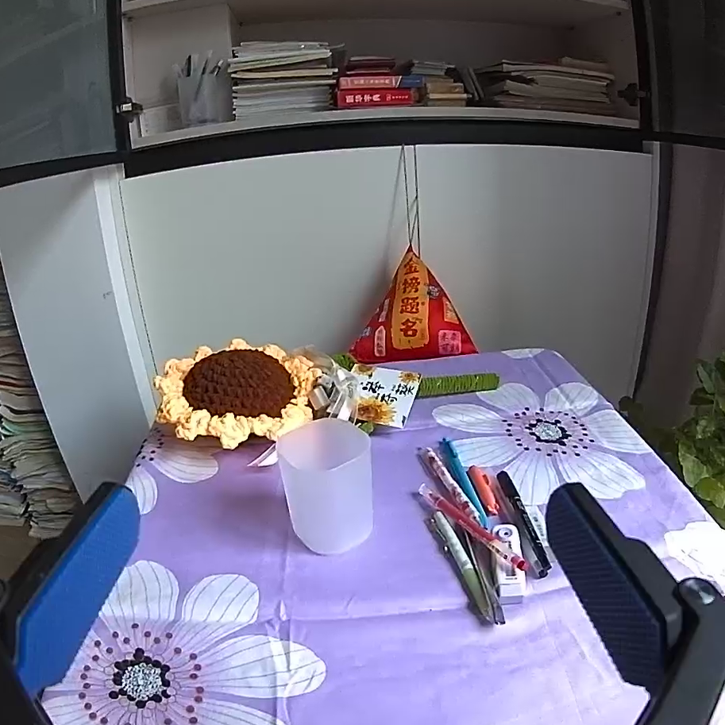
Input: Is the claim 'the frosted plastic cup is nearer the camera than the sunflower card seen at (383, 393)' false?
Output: no
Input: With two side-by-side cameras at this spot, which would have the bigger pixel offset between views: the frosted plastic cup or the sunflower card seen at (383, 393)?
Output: the frosted plastic cup
